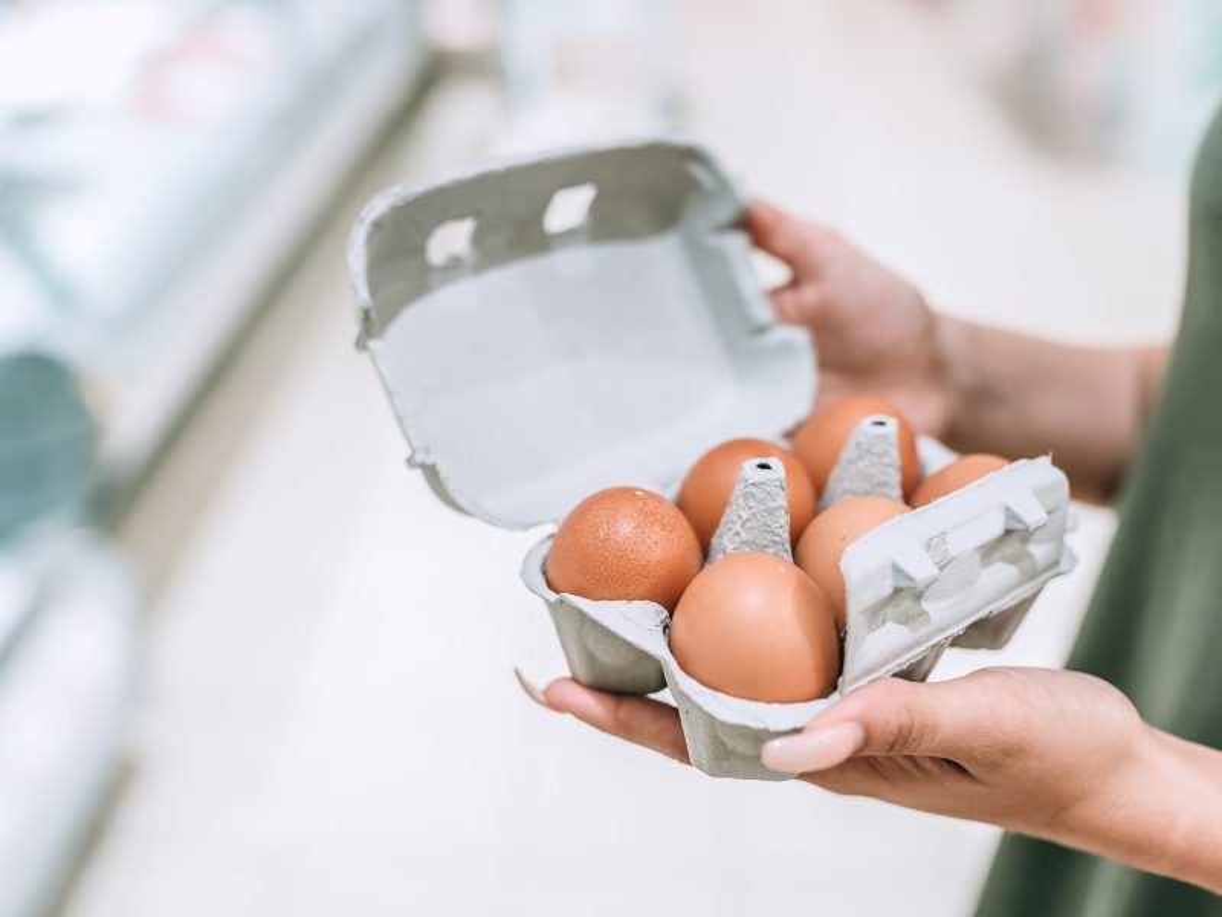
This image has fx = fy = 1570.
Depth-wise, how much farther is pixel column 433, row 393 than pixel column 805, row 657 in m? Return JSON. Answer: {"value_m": 0.067}
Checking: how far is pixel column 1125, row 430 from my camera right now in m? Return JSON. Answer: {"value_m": 0.523}
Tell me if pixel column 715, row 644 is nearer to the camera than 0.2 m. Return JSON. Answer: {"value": false}
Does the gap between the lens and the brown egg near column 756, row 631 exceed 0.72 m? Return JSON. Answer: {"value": false}
